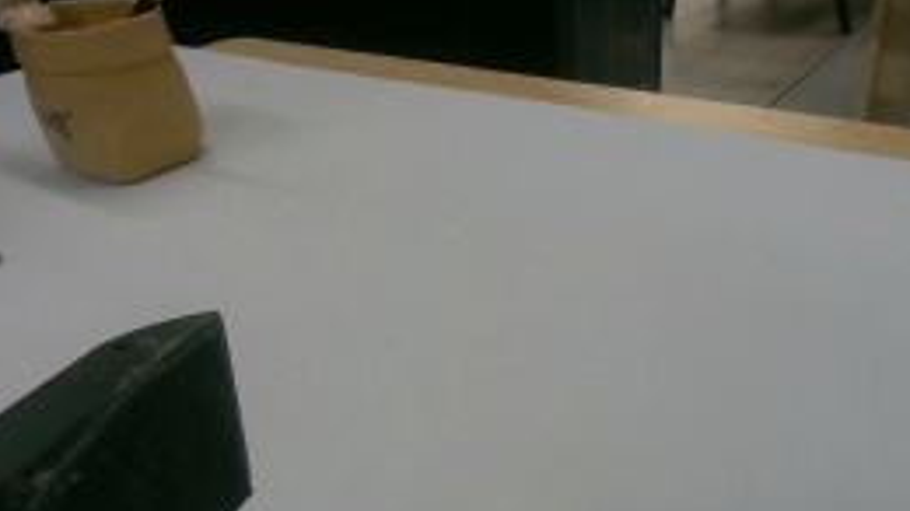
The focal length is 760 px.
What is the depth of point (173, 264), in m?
0.326
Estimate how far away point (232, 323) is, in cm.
28.7
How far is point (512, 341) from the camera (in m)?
0.268
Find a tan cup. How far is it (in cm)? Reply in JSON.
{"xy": [106, 78], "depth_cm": 36.7}
